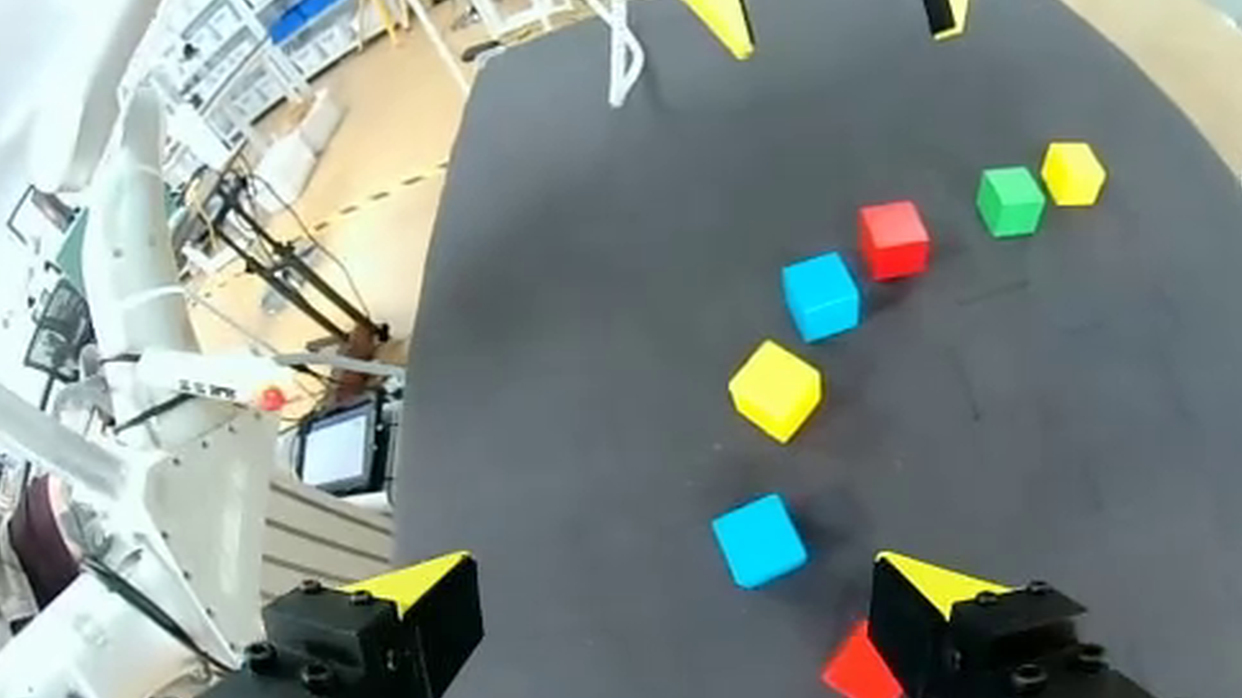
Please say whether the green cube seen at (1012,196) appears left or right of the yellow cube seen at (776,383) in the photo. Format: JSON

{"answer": "right"}

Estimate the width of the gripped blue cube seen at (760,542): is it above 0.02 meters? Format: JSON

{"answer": true}

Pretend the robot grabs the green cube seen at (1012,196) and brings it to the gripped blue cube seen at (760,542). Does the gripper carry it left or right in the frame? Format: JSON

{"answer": "left"}

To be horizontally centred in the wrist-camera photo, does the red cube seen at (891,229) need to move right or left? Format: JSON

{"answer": "left"}

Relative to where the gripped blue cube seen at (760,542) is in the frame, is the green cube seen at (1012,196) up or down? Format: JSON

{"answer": "up"}

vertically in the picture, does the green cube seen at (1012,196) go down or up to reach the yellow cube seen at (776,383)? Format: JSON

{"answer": "down"}

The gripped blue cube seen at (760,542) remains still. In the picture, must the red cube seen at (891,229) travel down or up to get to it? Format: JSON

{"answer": "down"}

